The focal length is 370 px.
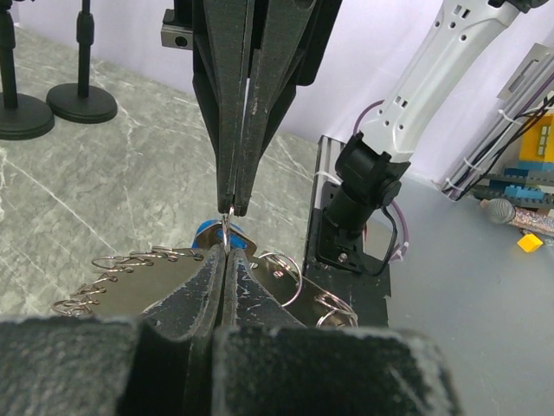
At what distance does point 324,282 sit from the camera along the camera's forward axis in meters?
0.495

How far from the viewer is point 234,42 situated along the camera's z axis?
12.8 centimetres

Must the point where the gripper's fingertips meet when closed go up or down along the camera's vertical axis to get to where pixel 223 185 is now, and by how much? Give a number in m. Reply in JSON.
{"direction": "up", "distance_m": 0.027}

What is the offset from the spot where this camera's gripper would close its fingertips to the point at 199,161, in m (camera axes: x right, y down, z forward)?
(-0.108, -0.094, 0.455)

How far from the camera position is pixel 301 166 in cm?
70.7

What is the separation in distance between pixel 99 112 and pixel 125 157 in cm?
10.9

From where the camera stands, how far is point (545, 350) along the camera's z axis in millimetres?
557

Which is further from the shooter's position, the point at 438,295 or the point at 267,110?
the point at 438,295

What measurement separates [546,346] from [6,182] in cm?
76.5

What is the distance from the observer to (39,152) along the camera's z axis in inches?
19.12

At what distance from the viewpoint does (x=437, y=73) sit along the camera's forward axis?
437 millimetres

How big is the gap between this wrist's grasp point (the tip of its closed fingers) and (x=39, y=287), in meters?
0.301

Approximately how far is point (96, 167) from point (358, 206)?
37.7cm

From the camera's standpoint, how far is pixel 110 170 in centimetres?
51.2

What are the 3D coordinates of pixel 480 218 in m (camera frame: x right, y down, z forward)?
(0.416, 0.022, 0.800)

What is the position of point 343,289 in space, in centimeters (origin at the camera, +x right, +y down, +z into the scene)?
(8.5, 10.7, 49.7)

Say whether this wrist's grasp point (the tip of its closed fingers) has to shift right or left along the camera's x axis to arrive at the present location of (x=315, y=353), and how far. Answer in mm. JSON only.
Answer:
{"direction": "right", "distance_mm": 22}

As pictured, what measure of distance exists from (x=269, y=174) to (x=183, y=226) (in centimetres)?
21.4

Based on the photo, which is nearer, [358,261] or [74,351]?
[74,351]

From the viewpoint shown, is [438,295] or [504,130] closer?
[438,295]

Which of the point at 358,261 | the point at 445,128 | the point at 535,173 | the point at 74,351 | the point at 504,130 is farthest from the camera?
the point at 535,173

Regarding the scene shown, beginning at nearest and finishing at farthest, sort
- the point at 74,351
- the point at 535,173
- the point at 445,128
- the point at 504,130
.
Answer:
the point at 74,351
the point at 504,130
the point at 445,128
the point at 535,173

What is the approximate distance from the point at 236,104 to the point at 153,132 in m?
0.532

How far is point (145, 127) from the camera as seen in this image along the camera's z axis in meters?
0.623

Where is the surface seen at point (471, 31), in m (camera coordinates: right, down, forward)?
(0.202, -0.184, 0.407)

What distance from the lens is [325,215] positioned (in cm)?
58.8

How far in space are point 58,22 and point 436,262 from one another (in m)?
0.883
